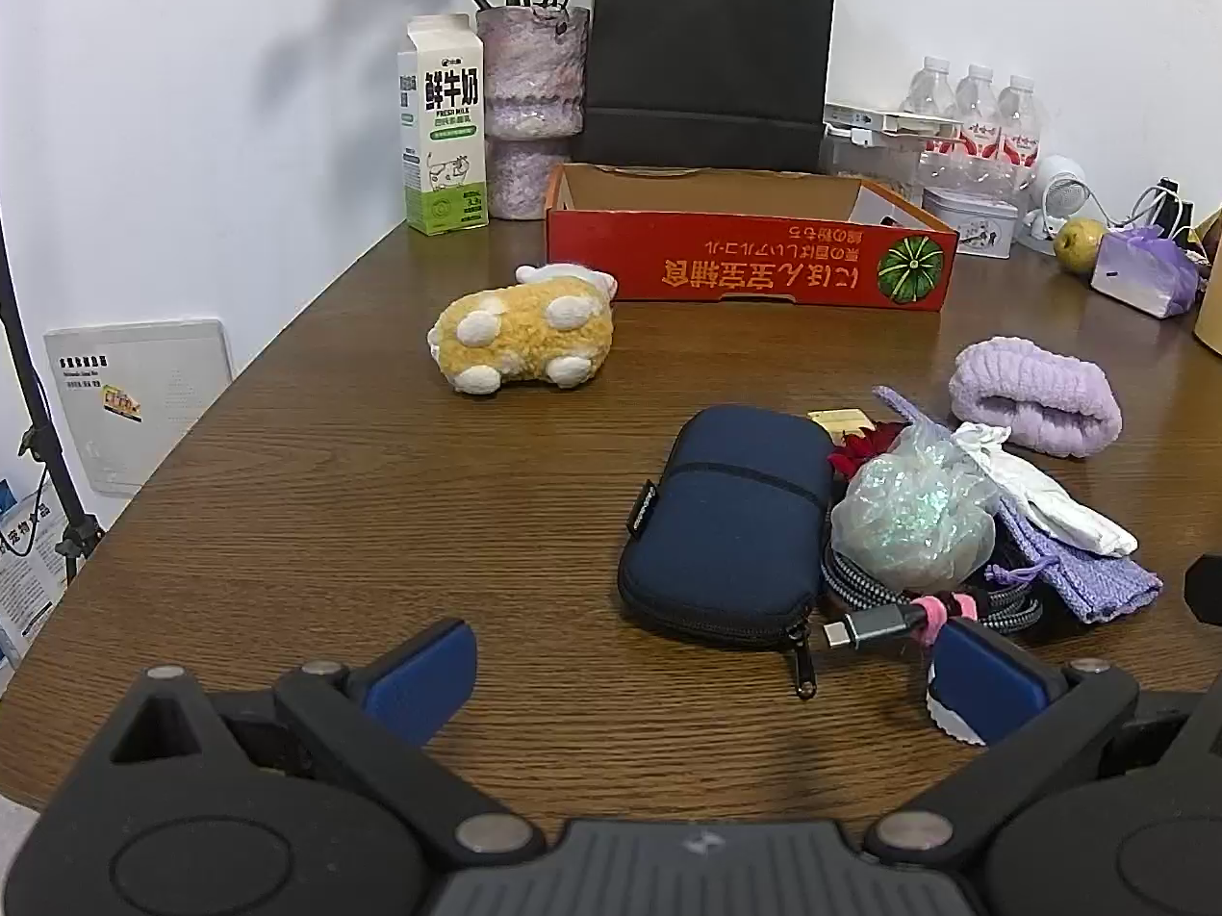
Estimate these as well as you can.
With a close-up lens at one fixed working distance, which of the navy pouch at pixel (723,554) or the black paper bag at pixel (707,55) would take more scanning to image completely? The black paper bag
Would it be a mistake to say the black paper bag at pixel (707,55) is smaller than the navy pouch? Yes
